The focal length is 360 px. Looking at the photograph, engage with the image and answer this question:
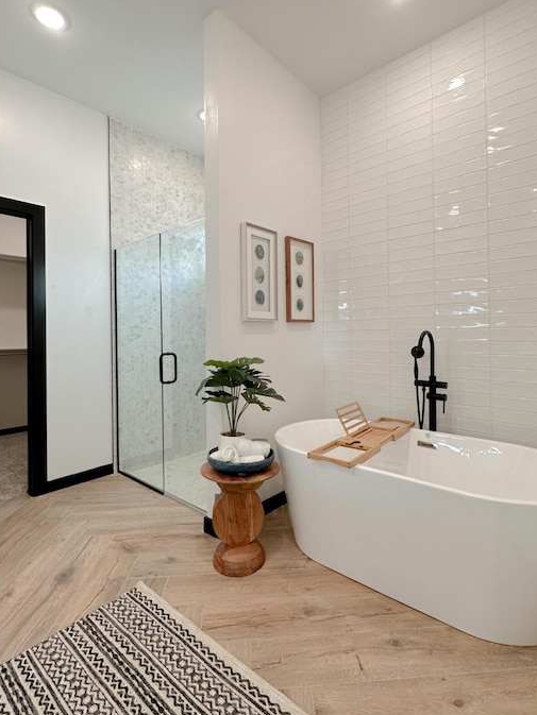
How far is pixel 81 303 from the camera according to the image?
3.01 metres

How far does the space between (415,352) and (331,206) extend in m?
1.38

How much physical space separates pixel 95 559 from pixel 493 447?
87.7 inches

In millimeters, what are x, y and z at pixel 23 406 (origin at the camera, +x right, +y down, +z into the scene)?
(-3139, 600, 4791)

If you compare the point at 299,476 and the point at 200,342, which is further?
the point at 200,342

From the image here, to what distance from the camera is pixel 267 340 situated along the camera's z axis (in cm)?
241

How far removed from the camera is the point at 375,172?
2.54 meters

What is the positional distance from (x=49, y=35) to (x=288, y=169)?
1744 millimetres

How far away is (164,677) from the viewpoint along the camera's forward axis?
1.34m

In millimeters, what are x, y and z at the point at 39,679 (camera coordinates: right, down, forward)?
(-774, 1086, 1335)

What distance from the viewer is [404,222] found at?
2431 millimetres

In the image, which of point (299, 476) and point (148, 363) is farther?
point (148, 363)

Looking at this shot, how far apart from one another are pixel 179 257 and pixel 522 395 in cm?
261

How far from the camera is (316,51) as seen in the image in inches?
92.3

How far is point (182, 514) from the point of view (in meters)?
2.51

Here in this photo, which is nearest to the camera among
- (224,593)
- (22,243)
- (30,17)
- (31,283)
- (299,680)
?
(299,680)

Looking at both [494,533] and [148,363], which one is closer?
[494,533]

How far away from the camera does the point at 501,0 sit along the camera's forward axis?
192 cm

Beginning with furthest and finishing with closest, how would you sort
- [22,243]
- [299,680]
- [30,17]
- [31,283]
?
[22,243]
[31,283]
[30,17]
[299,680]

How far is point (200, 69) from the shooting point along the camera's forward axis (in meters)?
2.54

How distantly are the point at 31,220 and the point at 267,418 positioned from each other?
2296mm

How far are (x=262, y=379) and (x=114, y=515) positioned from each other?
143 cm

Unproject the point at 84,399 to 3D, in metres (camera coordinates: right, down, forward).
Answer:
(-1.51, 0.33, 3.05)
